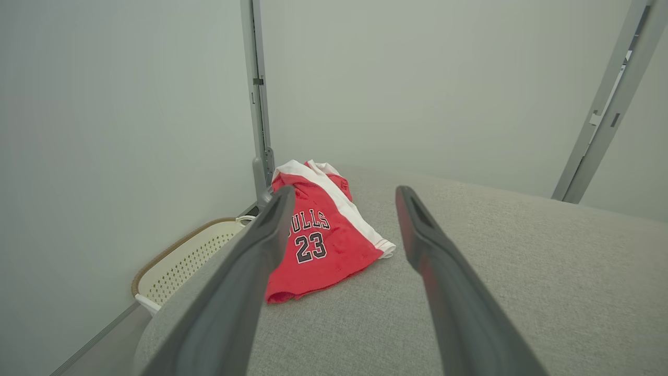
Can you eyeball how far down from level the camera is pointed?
~30°
